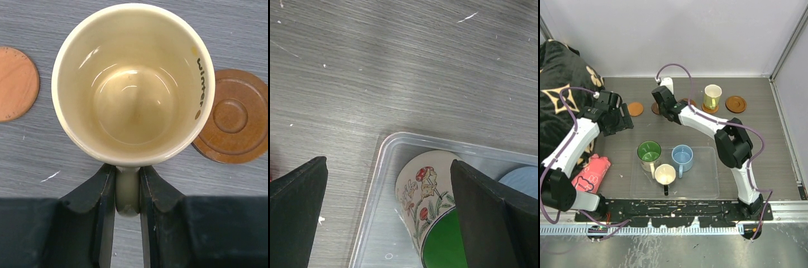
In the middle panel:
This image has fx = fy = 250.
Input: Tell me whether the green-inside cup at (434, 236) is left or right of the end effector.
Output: right
